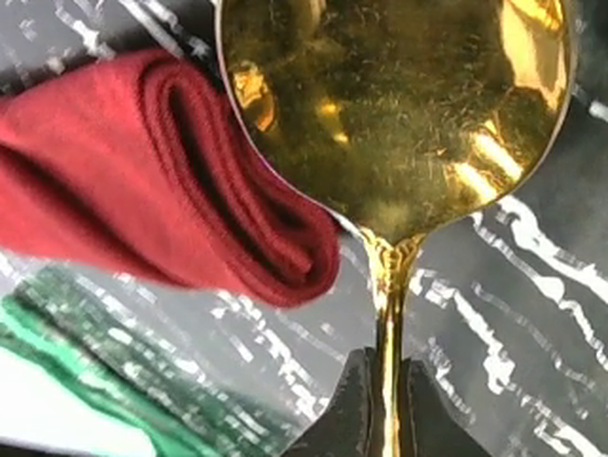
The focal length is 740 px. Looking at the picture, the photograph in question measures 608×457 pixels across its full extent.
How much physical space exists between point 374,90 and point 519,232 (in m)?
0.074

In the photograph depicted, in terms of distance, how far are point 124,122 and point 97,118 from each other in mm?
22

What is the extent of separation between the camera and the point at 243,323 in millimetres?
359

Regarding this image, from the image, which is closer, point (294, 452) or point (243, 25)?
point (294, 452)

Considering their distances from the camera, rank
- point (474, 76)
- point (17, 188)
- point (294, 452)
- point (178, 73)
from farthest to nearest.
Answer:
point (17, 188) > point (178, 73) > point (474, 76) > point (294, 452)

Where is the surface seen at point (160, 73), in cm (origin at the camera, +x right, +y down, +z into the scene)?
(-3.6, -4.0, 19.8)

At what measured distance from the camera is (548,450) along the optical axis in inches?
10.03

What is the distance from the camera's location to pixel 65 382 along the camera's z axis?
641mm

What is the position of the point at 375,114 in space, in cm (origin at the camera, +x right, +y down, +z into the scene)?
(1.2, -1.9, 12.6)

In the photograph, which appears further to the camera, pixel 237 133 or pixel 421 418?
pixel 237 133

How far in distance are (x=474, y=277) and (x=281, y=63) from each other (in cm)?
10.6

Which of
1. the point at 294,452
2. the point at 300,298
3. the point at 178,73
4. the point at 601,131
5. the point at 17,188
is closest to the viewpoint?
the point at 294,452

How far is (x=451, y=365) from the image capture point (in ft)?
0.835

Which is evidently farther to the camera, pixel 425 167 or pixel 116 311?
pixel 116 311

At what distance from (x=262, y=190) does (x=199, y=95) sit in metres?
0.032

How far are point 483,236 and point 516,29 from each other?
8.5 cm

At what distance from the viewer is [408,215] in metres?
0.129

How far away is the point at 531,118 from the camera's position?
0.389ft

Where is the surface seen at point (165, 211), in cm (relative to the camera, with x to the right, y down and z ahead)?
(-4.6, -0.6, 26.2)

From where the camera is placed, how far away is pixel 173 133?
0.665ft

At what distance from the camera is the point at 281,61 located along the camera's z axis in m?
0.125

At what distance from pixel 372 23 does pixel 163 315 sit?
33.5 centimetres

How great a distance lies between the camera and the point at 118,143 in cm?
24.1
